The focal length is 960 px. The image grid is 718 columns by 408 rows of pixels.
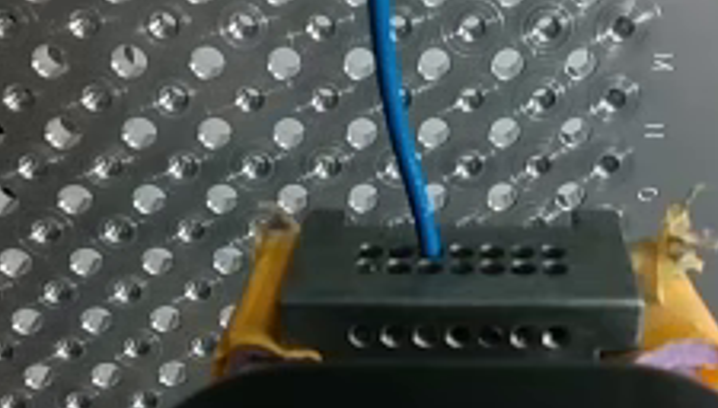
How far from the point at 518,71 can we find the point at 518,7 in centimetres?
2.0

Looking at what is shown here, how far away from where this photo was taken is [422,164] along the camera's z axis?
303mm

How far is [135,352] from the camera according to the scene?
13.24 inches

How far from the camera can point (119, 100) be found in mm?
294

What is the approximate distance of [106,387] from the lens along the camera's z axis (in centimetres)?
34.2

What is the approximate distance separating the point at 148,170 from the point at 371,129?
70 mm

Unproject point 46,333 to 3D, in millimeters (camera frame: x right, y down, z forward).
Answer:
(-101, 42, 325)

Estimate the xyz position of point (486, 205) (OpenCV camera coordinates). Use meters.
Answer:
(0.041, 0.000, 0.309)

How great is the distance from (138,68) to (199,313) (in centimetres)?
8.5

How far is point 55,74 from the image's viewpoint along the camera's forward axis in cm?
28.3

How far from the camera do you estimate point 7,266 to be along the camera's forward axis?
311mm

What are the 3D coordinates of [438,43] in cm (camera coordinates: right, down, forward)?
(2.4, -4.8, 28.6)

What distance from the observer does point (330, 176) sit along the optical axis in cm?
30.6

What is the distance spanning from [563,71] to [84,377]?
0.626 ft

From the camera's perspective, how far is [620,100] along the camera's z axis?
29.1 cm

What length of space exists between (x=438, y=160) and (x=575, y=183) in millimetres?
45

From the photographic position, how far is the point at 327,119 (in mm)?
298

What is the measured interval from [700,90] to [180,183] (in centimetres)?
16.4
